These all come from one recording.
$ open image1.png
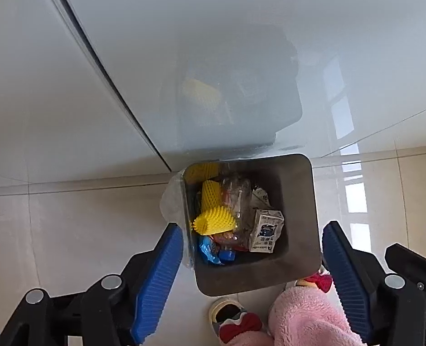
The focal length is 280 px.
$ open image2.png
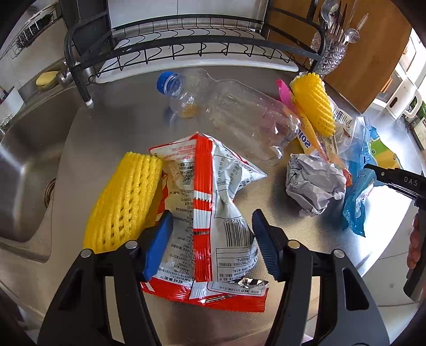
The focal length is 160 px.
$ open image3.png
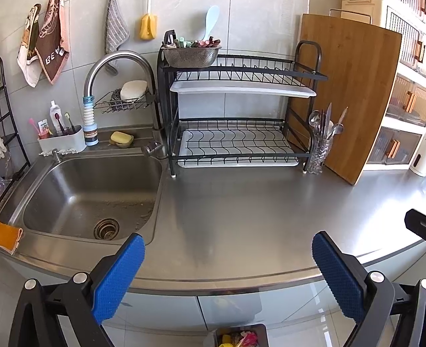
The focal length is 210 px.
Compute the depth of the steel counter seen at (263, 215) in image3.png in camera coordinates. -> About 47.5 cm.
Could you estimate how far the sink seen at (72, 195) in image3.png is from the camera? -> Close to 77.3 cm.
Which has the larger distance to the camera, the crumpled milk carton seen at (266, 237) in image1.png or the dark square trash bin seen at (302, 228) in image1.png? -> the crumpled milk carton
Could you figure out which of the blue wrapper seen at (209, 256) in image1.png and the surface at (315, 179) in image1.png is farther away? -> My answer is the surface at (315, 179) in image1.png.
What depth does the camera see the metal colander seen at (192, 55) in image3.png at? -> It's 34.5 cm away.
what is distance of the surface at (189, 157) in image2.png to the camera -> It's about 11.7 cm away.
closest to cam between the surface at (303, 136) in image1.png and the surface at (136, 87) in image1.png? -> That would be the surface at (136, 87) in image1.png.
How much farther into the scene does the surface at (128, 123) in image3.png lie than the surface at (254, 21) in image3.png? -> The surface at (128, 123) in image3.png is 22.5 cm farther back.
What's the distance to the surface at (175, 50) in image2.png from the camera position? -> Approximately 20.3 cm.
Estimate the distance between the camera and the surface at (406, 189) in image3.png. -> Depth: 52.5 cm.
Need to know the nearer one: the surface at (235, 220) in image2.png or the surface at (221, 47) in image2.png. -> The surface at (235, 220) in image2.png sits closer.
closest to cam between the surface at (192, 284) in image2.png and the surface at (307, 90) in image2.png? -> The surface at (192, 284) in image2.png.
